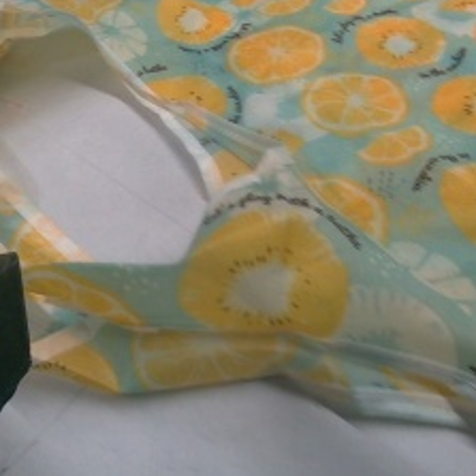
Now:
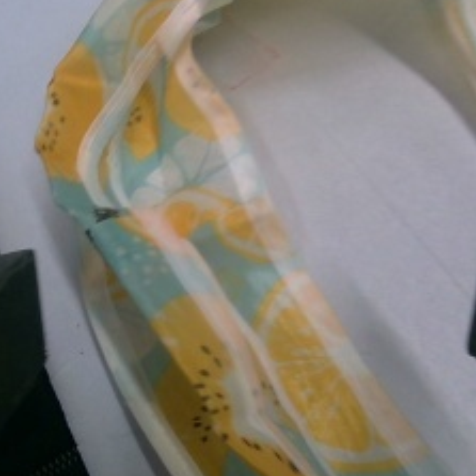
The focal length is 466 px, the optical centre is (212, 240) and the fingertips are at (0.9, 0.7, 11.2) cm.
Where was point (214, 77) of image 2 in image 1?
out of view
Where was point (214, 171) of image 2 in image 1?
out of view
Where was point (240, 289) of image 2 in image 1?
out of view
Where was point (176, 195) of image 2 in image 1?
out of view
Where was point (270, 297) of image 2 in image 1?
[18, 231]
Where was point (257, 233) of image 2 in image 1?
[1, 196]
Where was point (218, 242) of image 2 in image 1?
out of view
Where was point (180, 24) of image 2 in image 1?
out of view
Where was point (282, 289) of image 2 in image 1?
[26, 224]
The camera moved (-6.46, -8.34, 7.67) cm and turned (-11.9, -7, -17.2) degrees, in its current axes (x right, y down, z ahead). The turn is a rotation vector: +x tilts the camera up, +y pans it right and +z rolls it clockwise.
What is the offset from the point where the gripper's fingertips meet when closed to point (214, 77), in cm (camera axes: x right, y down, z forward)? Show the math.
In image 1: out of view, so can't triangulate
Depth by eye ≈ 16.3 cm
Right of the camera = (x - centre x) * depth / focal length = (214 - 212) * 16.3 / 466 = 0.1 cm
Down from the camera = (y - centre y) * depth / focal length = (77 - 240) * 16.3 / 466 = -5.7 cm
Offset = (right, down, depth) - fingertips = (0.1, -5.7, 16.3) - (0.9, 0.7, 11.2) = (-0.8, -6.4, 5.1) cm
If I closed now, would that point be between the fingertips? no
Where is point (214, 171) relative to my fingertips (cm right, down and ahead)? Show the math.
In image 1: out of view, so can't triangulate
Depth by eye ≈ 13.3 cm
Right of the camera = (x - centre x) * depth / focal length = (214 - 212) * 13.3 / 466 = 0.1 cm
Down from the camera = (y - centre y) * depth / focal length = (171 - 240) * 13.3 / 466 = -2.0 cm
Offset = (right, down, depth) - fingertips = (0.1, -2.0, 13.3) - (0.9, 0.7, 11.2) = (-0.8, -2.7, 2.1) cm
If I closed now, would that point be between the fingertips? no
